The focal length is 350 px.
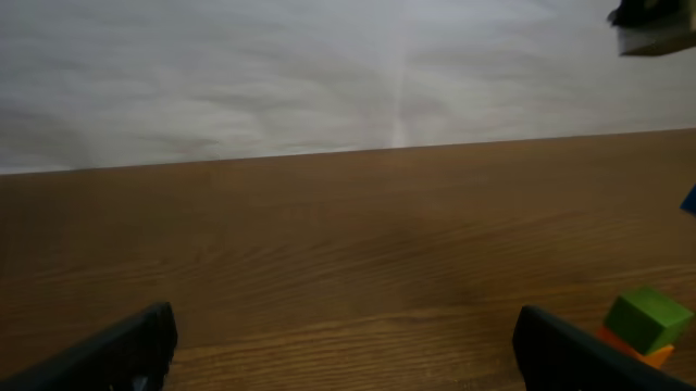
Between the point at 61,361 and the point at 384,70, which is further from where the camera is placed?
the point at 384,70

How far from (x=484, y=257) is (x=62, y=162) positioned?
653 millimetres

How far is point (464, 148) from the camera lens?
68.6cm

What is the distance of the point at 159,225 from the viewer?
0.445 metres

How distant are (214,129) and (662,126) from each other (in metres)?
0.967

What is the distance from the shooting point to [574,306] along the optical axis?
1.105 ft

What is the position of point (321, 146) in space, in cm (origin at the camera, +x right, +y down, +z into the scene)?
(-3.7, -9.3, 65.1)

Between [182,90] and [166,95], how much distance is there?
25mm

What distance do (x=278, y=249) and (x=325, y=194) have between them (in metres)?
0.138

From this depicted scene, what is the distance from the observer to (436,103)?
25.72 inches

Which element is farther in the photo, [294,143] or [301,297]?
[294,143]

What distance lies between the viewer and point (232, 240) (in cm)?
42.1

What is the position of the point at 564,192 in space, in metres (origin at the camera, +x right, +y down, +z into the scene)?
(0.343, -0.006, 0.538)

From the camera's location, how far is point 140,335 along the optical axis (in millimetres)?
84

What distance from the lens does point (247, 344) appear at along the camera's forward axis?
294 millimetres

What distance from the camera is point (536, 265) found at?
390mm

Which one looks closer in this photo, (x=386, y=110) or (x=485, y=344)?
(x=485, y=344)
